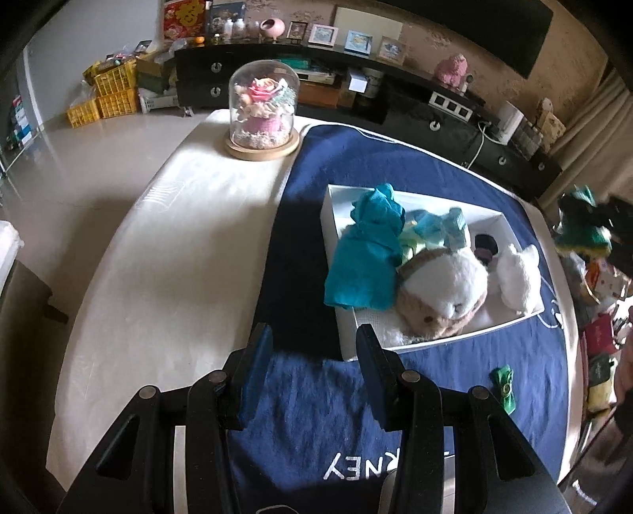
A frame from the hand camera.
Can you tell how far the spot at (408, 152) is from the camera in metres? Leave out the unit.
0.409

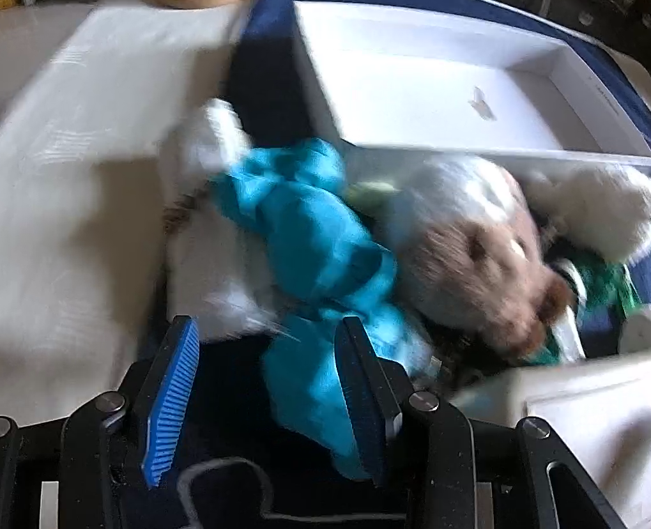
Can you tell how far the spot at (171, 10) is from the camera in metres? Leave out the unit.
0.331

